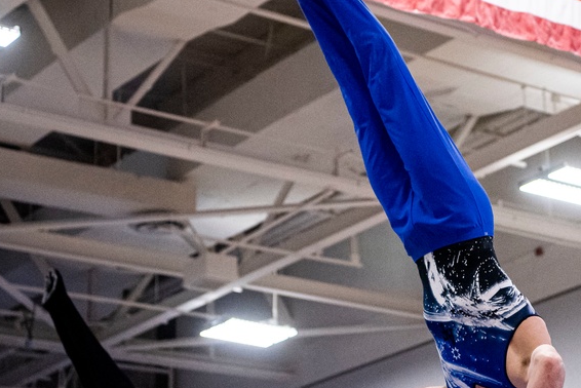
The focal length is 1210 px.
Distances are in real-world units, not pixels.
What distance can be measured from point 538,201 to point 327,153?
2.33 m

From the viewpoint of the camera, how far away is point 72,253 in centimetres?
1018

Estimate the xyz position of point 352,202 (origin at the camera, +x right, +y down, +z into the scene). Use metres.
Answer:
(0.46, 0.06, 8.93)

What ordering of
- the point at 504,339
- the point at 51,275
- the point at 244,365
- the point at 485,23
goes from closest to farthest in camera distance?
the point at 504,339, the point at 485,23, the point at 51,275, the point at 244,365

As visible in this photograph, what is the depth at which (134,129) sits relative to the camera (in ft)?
26.2

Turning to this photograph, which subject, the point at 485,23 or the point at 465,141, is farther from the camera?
the point at 465,141

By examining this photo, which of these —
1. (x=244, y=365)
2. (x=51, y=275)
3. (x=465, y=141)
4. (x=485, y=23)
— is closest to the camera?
(x=485, y=23)

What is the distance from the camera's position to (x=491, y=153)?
848 centimetres

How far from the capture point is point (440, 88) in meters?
8.71

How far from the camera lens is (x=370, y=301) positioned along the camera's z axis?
37.2 feet

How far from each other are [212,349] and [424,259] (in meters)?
9.81

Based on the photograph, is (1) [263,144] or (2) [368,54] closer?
(2) [368,54]

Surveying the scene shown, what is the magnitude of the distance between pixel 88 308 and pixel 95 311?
2.95ft

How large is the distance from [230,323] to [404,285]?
6.07ft

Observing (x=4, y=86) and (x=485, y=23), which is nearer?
(x=485, y=23)

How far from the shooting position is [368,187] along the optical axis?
28.7ft

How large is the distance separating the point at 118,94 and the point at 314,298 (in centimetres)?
264

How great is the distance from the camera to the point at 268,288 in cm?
1091

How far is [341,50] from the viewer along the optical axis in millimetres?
3965

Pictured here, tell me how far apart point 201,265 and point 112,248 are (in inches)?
32.1

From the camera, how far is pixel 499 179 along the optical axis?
10601 mm

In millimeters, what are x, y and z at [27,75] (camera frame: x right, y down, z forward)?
(-1806, -811, 8434)

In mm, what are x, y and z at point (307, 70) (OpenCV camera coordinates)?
(124, -895, 8822)
